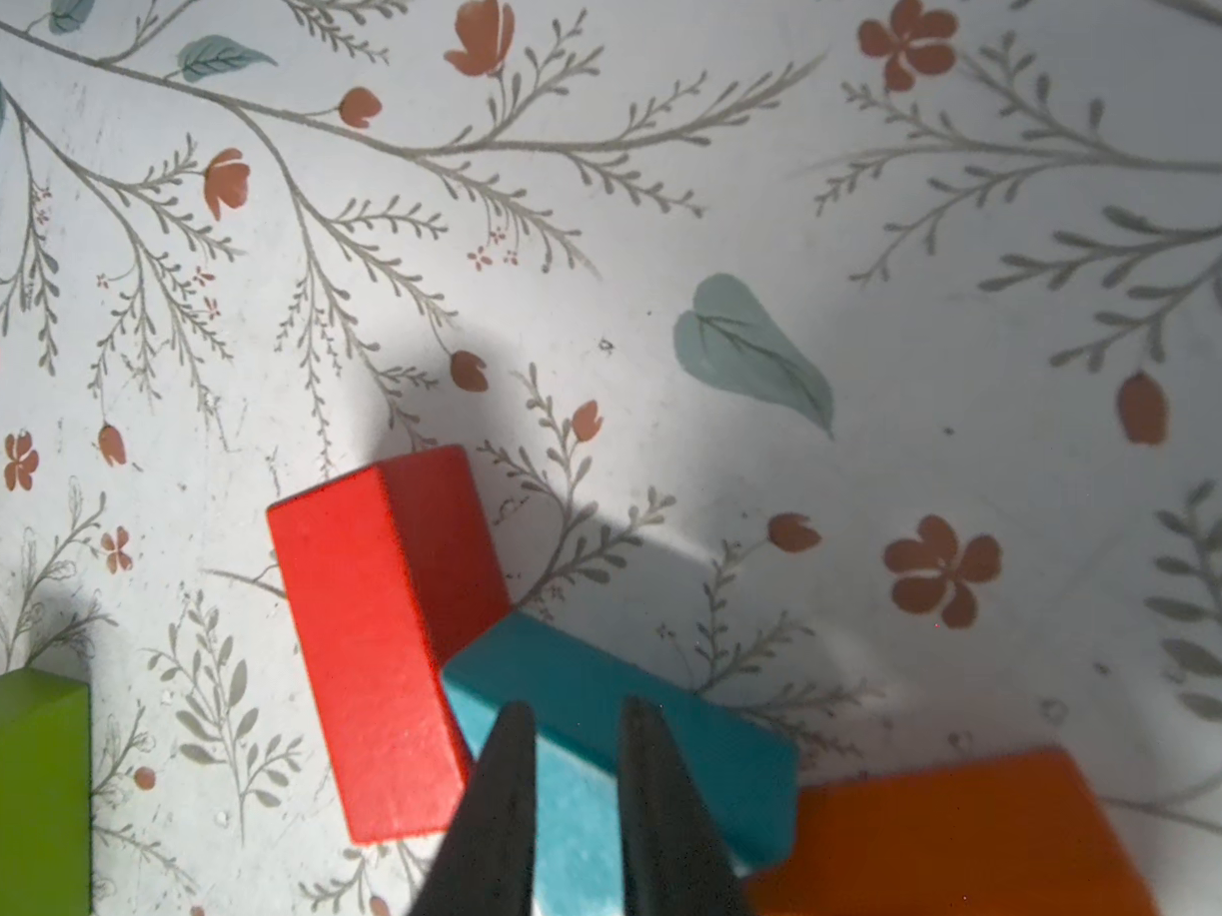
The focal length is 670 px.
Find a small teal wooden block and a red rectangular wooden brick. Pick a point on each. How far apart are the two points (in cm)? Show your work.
Small teal wooden block: pixel (529, 664), depth: about 11.7 cm
Red rectangular wooden brick: pixel (389, 564), depth: about 11.4 cm
Offset in the image plane: about 2.9 cm
Depth offset = 11.7 - 11.4 = 0.3 cm
Distance = sqrt(offset in the image plane^2 + depth offset^2) = sqrt(2.9^2 + 0.3^2) = 2.9 cm
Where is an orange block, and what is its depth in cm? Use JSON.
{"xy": [968, 868], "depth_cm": 8.7}
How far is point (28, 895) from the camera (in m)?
0.169
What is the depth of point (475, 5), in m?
0.140
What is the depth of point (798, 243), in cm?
11.7
